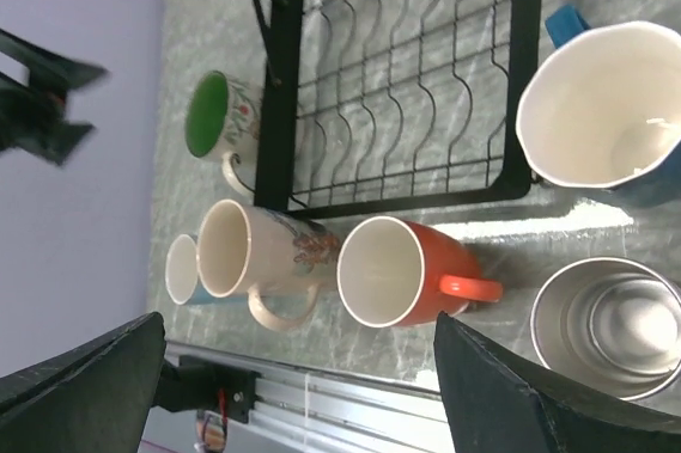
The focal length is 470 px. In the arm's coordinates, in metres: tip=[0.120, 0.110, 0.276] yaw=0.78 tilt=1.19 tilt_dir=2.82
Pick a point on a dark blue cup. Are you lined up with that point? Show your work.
Dark blue cup: pixel (603, 108)
Where the gripper would land if lowered straight down: (567, 318)
Offset right in the image ≈ 0.025 m
Offset up in the image ≈ 0.128 m
Image right, in the arm's axes = (cos(yaw), sin(yaw)) = (cos(0.78), sin(0.78)) = (0.711, 0.703)
Image up, in the arm's axes = (-sin(yaw), cos(yaw)) = (-0.703, 0.711)
Move = offset right × image right + offset up × image up = 0.025 × (0.711, 0.703) + 0.128 × (-0.703, 0.711) = (-0.072, 0.109) m
Target = tip + move = (0.120, 0.110) + (-0.072, 0.109) = (0.048, 0.219) m
Distance to move = √((-0.072)² + 0.109²) = 0.131 m
Lined up (within 0.02 m)? 0.131 ≥ 0.02, so no
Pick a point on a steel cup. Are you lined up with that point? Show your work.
Steel cup: pixel (609, 326)
Where the gripper would land if lowered straight down: (567, 318)
Offset right in the image ≈ 0.011 m
Offset up in the image ≈ -0.006 m
Image right, in the arm's axes = (cos(yaw), sin(yaw)) = (cos(0.78), sin(0.78)) = (0.711, 0.703)
Image up, in the arm's axes = (-sin(yaw), cos(yaw)) = (-0.703, 0.711)
Move = offset right × image right + offset up × image up = 0.011 × (0.711, 0.703) + (-0.006) × (-0.703, 0.711) = (0.012, 0.003) m
Target = tip + move = (0.120, 0.110) + (0.012, 0.003) = (0.132, 0.113) m
Distance to move = √(0.012² + 0.003²) = 0.012 m
Lined up (within 0.02 m)? 0.012 < 0.02, so yes
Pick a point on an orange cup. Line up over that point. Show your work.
Orange cup: pixel (394, 273)
Where the gripper would land if lowered straight down: (567, 318)
Offset right in the image ≈ -0.140 m
Offset up in the image ≈ 0.037 m
Image right, in the arm's axes = (cos(yaw), sin(yaw)) = (cos(0.78), sin(0.78)) = (0.711, 0.703)
Image up, in the arm's axes = (-sin(yaw), cos(yaw)) = (-0.703, 0.711)
Move = offset right × image right + offset up × image up = -0.140 × (0.711, 0.703) + 0.037 × (-0.703, 0.711) = (-0.126, -0.072) m
Target = tip + move = (0.120, 0.110) + (-0.126, -0.072) = (-0.006, 0.038) m
Distance to move = √((-0.126)² + (-0.072)²) = 0.145 m
Lined up before moving (within 0.02 m)? 0.145 ≥ 0.02, so no
